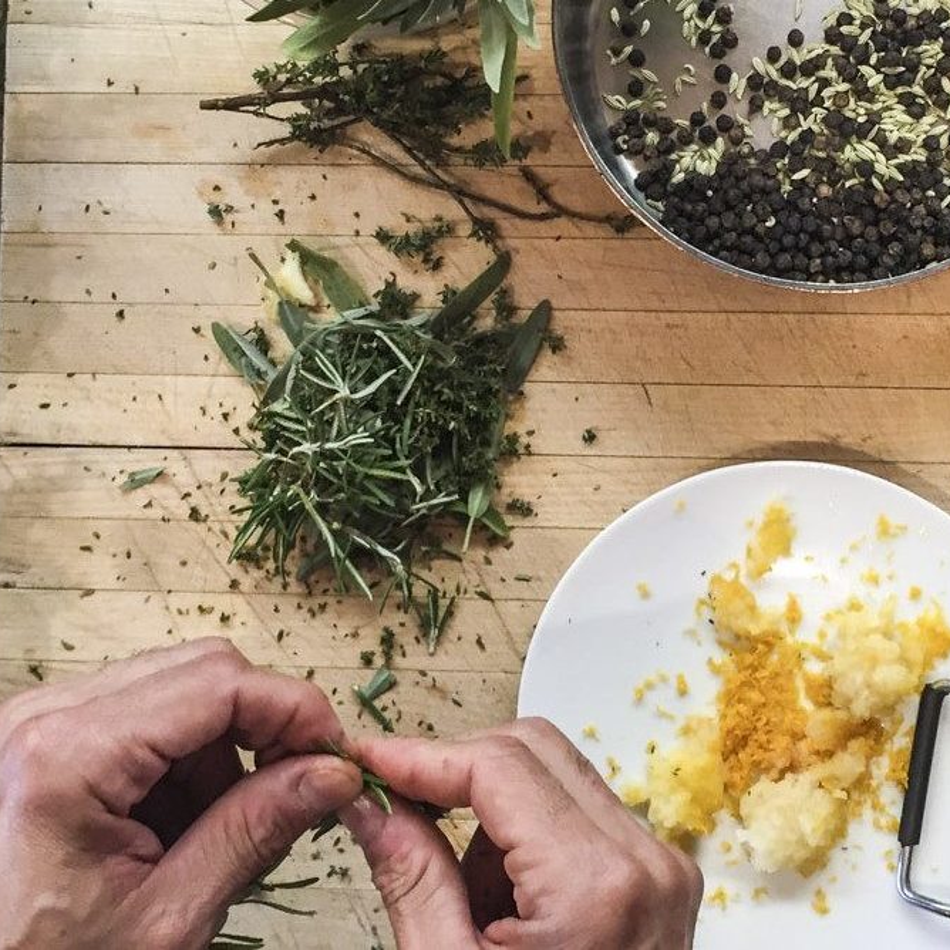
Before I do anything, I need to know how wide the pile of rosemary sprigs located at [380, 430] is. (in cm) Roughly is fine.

9 cm.

